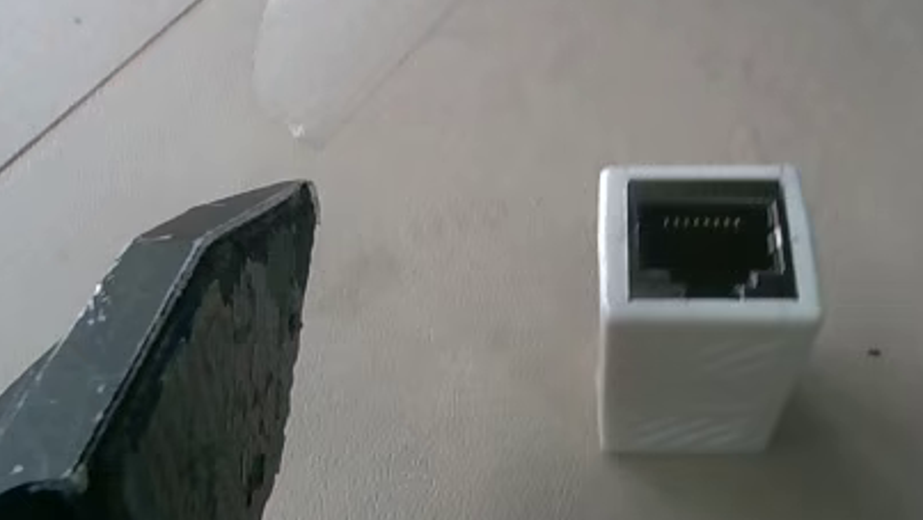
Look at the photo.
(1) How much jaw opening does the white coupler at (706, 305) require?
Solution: 2.0cm
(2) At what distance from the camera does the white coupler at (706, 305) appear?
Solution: 8.3cm
